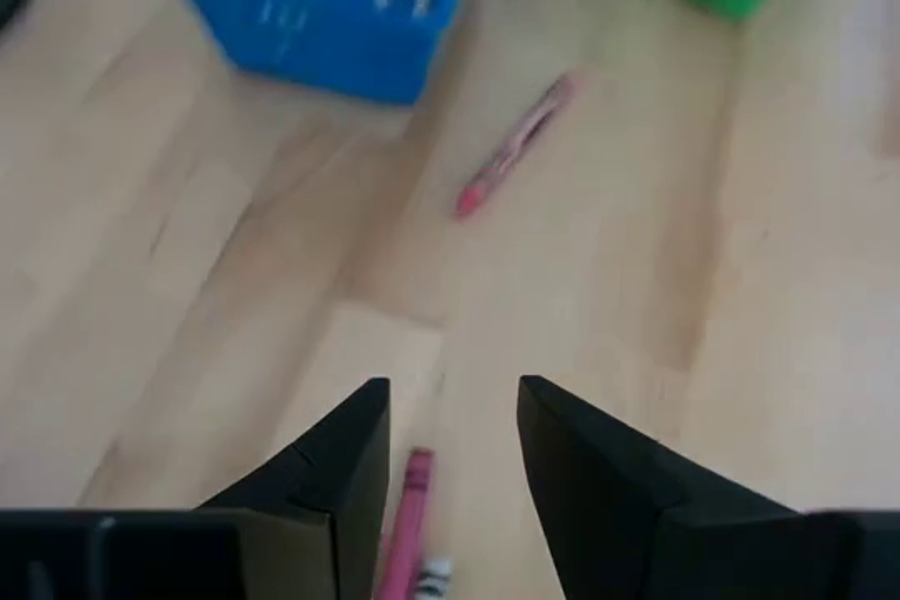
What's the left-right and up-down distance between where the gripper is pointing and the pink crayon at 404,557? Give it in cm. Reply in plain English.

Shift it 1.2 cm to the left and 7.7 cm down.

Quick one: gripper-relative move to the blue basket at 352,47, all three components? Give it in cm. Reply in plain English.

It's 3.3 cm to the left, 7.5 cm up and 13.8 cm forward.

So how far away from us is the pink crayon at 404,557 in this picture? Give it in cm. Reply in plain English.

About 16.7 cm.

